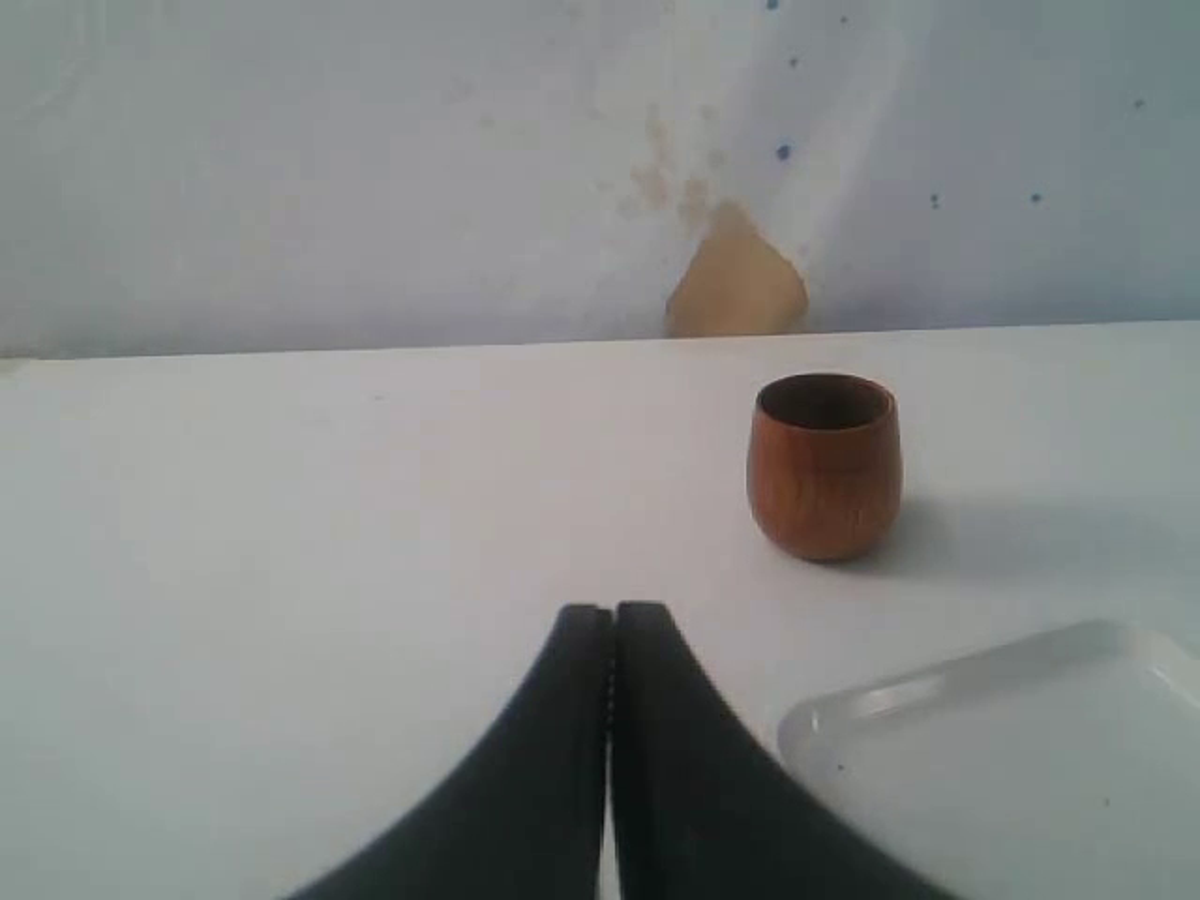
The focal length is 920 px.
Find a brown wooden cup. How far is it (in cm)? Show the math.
Pixel: (822, 467)
Edges: (824, 374), (824, 559)
Size in the image = 559 − 374 = 185 px
Physical size ≈ 9.0 cm
Distance from the camera = focal length × physical size / size in the image = 920 × 9.0 / 185 = 44.8 cm
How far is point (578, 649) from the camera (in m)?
0.100
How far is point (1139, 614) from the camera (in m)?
0.403
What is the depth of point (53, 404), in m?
0.667
